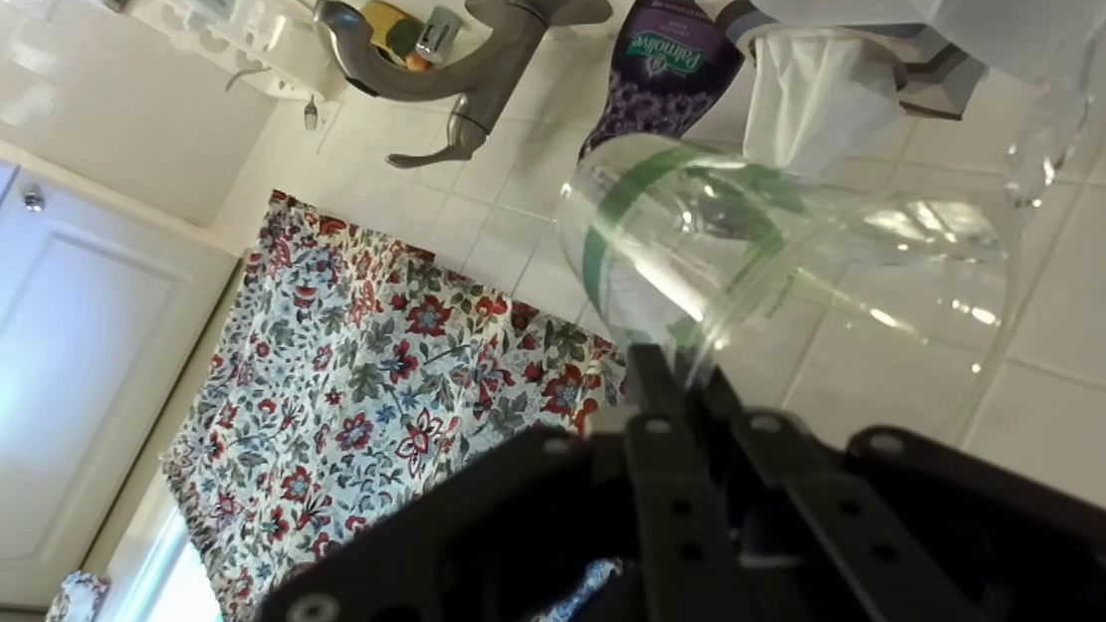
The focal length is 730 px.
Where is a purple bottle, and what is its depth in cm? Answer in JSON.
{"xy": [668, 64], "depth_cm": 58.3}
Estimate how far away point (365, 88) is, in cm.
72.9
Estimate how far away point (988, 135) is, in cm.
47.5
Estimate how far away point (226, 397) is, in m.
1.089
